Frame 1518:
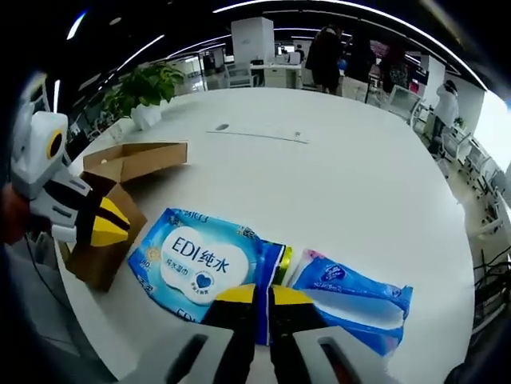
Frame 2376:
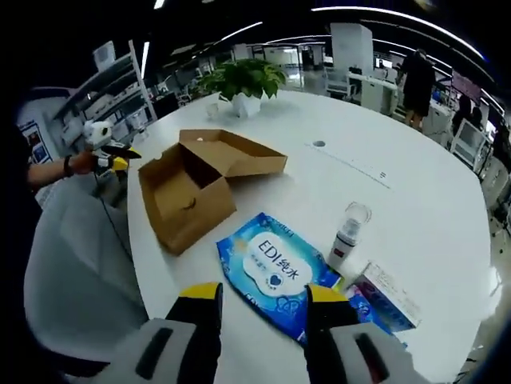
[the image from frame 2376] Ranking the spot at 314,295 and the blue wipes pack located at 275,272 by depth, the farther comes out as the blue wipes pack located at 275,272.
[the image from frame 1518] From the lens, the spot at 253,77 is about 97.4in away.
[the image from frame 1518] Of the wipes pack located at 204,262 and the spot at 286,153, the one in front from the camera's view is the wipes pack located at 204,262.
